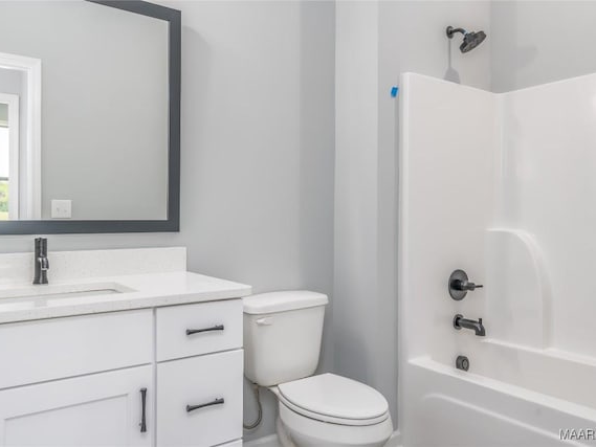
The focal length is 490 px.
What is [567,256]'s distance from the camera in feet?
7.48

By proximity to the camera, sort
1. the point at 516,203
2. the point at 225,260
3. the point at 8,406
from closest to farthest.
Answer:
1. the point at 8,406
2. the point at 225,260
3. the point at 516,203

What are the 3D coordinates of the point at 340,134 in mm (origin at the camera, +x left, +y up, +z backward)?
(-205, 425, -2353)

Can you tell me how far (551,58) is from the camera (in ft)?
8.05

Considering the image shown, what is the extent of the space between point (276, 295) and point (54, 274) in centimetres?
85

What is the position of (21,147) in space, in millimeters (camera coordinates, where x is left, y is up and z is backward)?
(904, 250, -1595)

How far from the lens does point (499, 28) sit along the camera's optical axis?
2652 mm

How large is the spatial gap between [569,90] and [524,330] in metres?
1.14

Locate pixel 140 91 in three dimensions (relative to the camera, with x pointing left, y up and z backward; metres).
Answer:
(0.58, 0.49, -1.82)

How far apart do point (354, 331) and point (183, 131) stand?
1.16 meters

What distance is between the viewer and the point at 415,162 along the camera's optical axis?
220 centimetres

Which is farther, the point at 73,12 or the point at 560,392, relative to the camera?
the point at 560,392

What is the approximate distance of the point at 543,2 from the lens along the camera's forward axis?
2492mm

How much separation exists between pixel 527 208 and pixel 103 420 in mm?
2094

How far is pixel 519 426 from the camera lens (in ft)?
5.67

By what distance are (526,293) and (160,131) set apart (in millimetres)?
1830

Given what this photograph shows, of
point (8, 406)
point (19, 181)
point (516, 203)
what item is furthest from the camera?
point (516, 203)

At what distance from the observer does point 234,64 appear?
2.06 m

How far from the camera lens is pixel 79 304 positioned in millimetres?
1224

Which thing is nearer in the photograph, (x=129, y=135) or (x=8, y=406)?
(x=8, y=406)

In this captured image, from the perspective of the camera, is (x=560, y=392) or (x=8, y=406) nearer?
(x=8, y=406)

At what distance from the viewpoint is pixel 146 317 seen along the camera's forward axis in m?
1.33

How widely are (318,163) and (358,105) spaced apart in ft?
1.06
